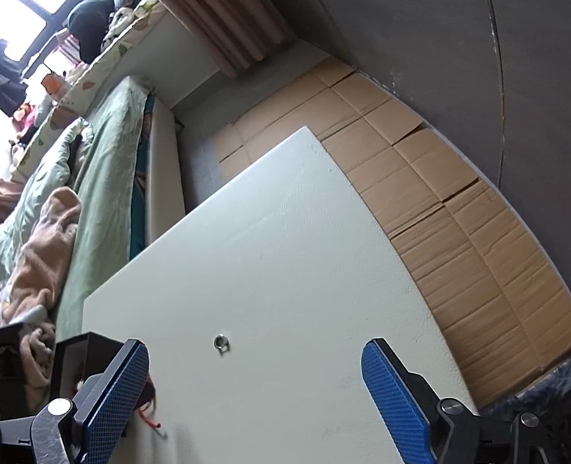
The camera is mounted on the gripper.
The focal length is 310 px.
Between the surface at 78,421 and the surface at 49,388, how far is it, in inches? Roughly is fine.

21 inches

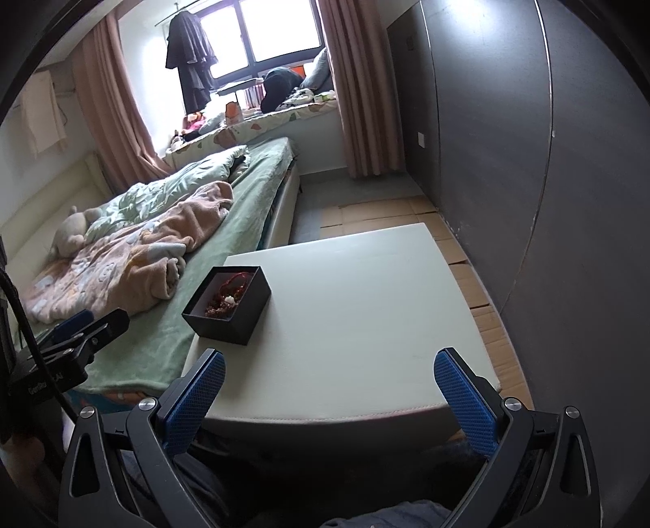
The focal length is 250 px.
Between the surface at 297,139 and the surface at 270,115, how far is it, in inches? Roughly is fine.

11 inches

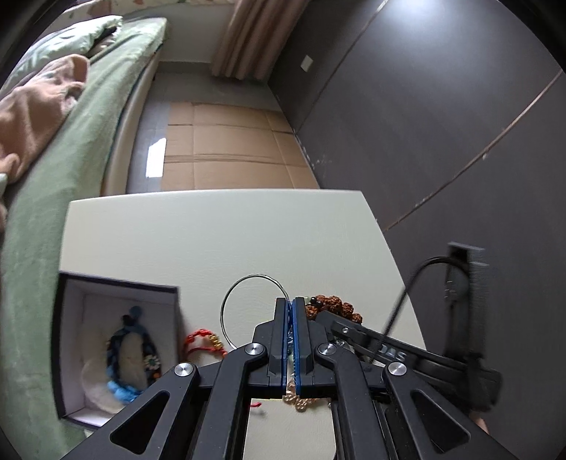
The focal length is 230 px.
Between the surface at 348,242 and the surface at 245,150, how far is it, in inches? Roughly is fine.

32 inches

